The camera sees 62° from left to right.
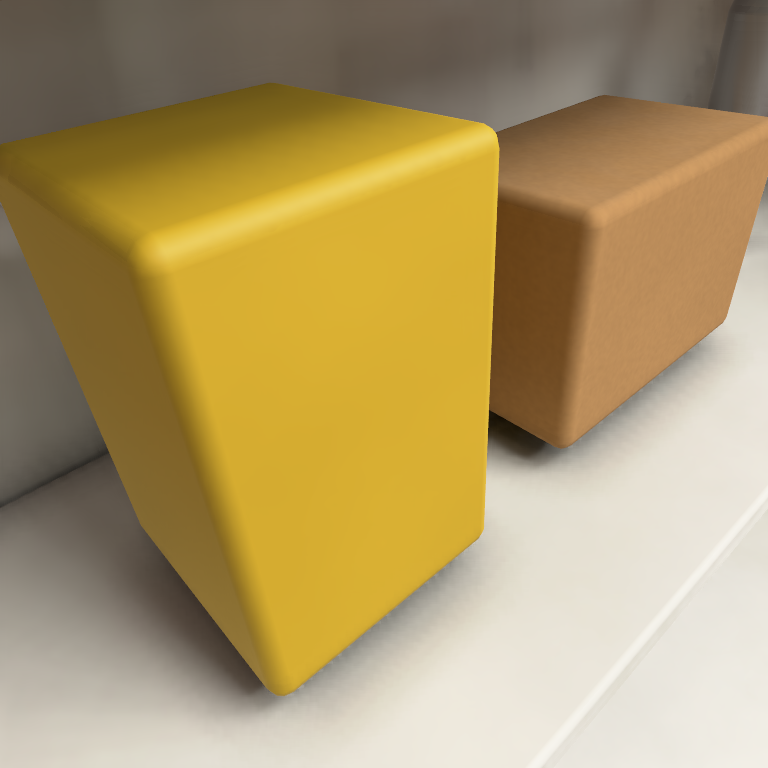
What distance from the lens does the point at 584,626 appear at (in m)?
0.368

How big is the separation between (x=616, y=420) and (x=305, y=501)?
33.2 centimetres

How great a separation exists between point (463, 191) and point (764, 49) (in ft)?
1.873

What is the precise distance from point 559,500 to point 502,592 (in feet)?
0.293

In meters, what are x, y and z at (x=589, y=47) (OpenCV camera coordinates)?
(0.236, -0.386, 0.727)

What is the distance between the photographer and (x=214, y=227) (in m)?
0.189

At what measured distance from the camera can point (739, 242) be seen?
0.511 meters

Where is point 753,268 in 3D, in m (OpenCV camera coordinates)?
(0.409, -0.128, 0.702)

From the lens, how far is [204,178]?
0.719 feet

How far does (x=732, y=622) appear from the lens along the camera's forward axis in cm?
57.9

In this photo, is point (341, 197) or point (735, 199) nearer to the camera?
point (341, 197)

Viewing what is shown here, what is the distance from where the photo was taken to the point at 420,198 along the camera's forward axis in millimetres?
237

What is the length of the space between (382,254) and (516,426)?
0.310m

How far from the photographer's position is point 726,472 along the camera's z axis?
458 millimetres

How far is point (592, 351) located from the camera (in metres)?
0.412

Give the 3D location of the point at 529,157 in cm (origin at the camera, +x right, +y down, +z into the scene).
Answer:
(10.0, -15.5, 43.5)

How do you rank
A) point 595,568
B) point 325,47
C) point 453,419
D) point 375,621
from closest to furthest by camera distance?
point 453,419
point 375,621
point 595,568
point 325,47

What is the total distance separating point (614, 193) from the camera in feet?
1.217

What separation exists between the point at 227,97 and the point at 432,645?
31.9 cm

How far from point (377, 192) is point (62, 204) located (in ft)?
0.354

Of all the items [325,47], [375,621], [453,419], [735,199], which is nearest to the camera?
[453,419]

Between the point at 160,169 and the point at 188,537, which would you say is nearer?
the point at 160,169

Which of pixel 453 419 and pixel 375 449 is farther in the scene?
pixel 453 419
